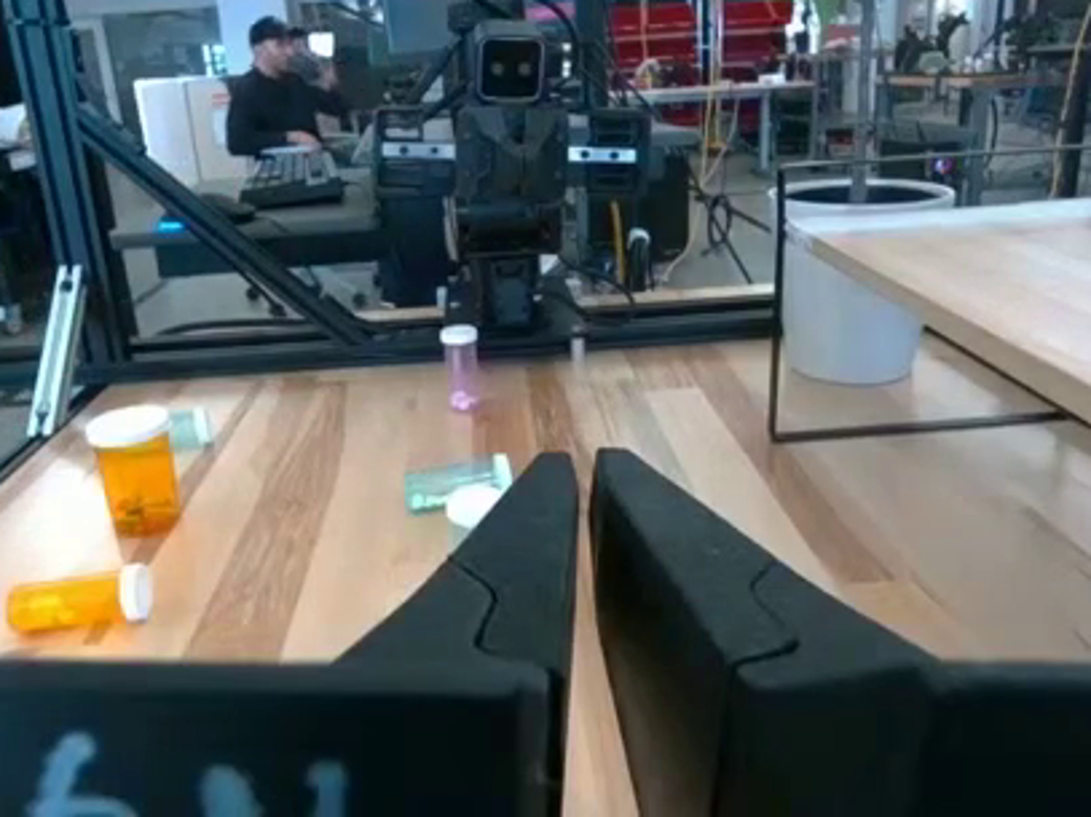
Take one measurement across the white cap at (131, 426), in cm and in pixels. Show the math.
Actual span ≈ 4.5 cm
Edge pixels: (86, 434), (168, 420)
Span in the image = √((168 - 86)² + (434 - 420)²) = 83 px
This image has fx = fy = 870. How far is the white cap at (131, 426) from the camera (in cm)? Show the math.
Distance = focal length · actual span / span in the image = 870 · 4.5 / 83 = 47.2 cm
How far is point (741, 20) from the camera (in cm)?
443.6
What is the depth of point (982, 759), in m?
0.035
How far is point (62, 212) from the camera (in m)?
0.718
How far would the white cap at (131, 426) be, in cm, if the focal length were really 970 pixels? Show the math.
Distance = focal length · actual span / span in the image = 970 · 4.5 / 83 = 52.6 cm
